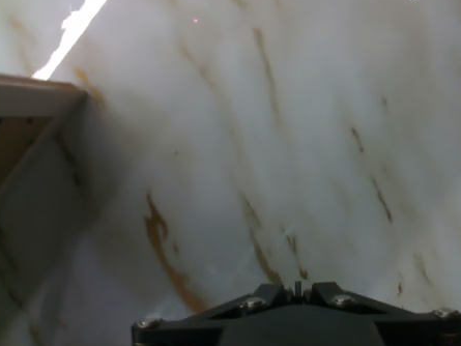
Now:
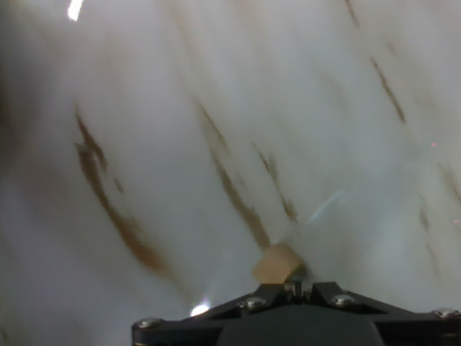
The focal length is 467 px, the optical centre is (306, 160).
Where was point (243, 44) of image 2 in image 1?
[278, 154]
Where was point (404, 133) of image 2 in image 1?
[389, 227]
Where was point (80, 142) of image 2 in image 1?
[148, 216]
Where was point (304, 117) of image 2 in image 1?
[319, 210]
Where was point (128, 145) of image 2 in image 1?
[186, 220]
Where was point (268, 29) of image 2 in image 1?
[297, 145]
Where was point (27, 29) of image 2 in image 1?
[112, 127]
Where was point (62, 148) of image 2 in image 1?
[133, 219]
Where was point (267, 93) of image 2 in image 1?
[293, 191]
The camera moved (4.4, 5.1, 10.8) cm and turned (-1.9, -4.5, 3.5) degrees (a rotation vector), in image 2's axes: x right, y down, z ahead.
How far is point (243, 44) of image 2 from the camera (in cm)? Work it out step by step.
Same point in image 1: (278, 154)
Lens distortion: small
With the camera's turn undone = (278, 154) rotated by (1.9, 4.5, -3.5) degrees = (314, 139)
Disparity in y = 139 - 44 = 95 px
Pixels from centre = 139 - 160 = -21 px
Depth = (focal length * move down - pixels from centre * move ahead) / disparity = (467 * 5.1 - (-21) * 10.8) / 95 = (2381.7 - (-226.8)) / 95 = 2608.5 / 95 = 27.5 cm
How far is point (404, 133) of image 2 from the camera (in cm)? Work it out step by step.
Same point in image 1: (389, 227)
Lens distortion: small
With the camera's turn undone = (389, 227) rotated by (1.9, 4.5, -3.5) degrees = (431, 206)
Disparity in y = 206 - 133 = 73 px
Pixels from centre = 206 - 160 = 46 px
Depth = (focal length * move down - pixels from centre * move ahead) / disparity = (467 * 5.1 - 46 * 10.8) / 73 = (2381.7 - 496.8) / 73 = 1884.9 / 73 = 25.8 cm
